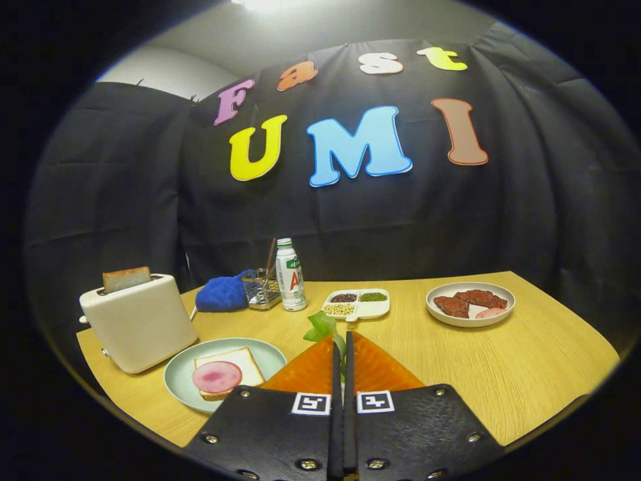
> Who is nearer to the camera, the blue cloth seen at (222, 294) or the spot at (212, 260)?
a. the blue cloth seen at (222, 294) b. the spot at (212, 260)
a
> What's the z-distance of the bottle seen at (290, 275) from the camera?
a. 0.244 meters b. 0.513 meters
b
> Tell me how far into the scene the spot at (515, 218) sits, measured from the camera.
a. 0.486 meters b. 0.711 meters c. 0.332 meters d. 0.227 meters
a
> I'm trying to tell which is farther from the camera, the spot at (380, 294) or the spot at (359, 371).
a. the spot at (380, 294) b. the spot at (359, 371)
a
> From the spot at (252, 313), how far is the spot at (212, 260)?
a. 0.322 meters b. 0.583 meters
b
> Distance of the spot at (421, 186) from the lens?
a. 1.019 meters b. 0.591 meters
b
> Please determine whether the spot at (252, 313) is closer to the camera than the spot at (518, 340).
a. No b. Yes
a
